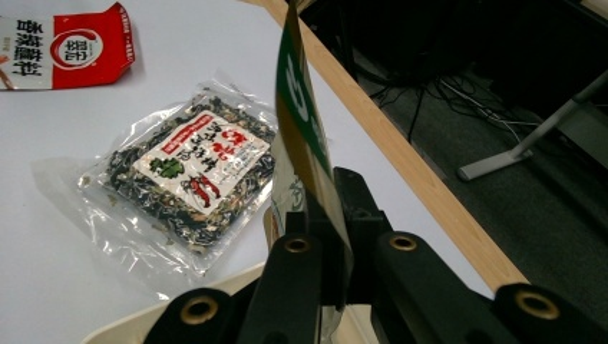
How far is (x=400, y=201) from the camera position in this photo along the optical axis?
15.65 inches

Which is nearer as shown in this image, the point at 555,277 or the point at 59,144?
the point at 59,144

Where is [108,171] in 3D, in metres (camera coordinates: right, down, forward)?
(-0.202, -0.001, 0.320)

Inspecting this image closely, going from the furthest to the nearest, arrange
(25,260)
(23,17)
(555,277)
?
(555,277) → (23,17) → (25,260)

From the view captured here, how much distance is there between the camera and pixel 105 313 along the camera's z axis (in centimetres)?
26.0

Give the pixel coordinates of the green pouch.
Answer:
[306, 144]

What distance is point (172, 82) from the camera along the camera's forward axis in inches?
17.14

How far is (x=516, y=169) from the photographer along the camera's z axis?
1.542 m

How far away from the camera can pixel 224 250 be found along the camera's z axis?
0.304 m

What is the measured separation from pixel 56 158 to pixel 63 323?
0.573 ft

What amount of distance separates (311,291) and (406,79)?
5.811 feet

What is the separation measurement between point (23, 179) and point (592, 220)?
1.995 metres

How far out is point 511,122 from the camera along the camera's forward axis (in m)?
1.720

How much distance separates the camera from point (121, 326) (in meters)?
0.214

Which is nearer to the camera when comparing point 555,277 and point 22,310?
point 22,310

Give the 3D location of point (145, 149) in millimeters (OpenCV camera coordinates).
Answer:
(-173, -24, 340)

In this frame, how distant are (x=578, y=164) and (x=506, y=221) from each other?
74.9cm

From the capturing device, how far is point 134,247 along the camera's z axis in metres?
0.295
